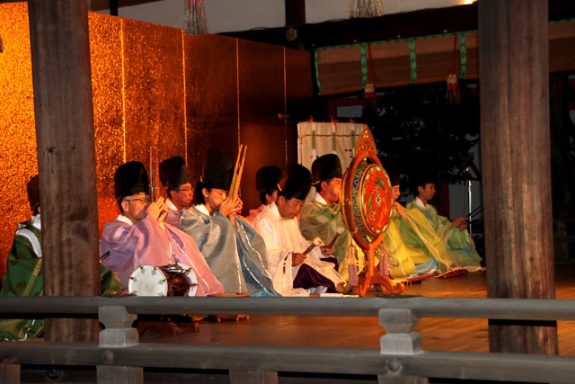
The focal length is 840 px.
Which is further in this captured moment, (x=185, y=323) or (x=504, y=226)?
(x=185, y=323)

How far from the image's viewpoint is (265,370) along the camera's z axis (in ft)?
12.2

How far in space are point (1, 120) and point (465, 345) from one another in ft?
14.6

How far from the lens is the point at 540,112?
3.91 m

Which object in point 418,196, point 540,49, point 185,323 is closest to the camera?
point 540,49

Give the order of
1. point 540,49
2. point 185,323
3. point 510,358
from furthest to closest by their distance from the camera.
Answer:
point 185,323 → point 540,49 → point 510,358

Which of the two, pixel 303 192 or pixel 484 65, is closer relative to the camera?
pixel 484 65

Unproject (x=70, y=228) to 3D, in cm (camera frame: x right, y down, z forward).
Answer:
(-119, 20, 459)

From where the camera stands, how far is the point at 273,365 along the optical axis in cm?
369

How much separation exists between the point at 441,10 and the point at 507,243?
19.5 feet

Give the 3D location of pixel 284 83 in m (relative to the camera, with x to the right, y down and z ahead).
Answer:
(-0.04, -1.38, 10.62)

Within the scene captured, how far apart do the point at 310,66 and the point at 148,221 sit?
5.15 m

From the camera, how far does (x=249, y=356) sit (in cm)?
372

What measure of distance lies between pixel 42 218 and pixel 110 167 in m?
3.34

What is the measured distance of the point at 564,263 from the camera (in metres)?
11.0

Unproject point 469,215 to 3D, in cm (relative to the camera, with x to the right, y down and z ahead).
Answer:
(246, 32, 1129)

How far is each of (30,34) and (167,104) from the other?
3993 millimetres

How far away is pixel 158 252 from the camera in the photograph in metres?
6.39

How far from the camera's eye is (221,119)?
31.0 ft

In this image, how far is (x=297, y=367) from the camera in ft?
12.0

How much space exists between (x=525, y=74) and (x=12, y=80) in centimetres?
494

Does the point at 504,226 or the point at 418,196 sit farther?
the point at 418,196

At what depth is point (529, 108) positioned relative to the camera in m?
3.90
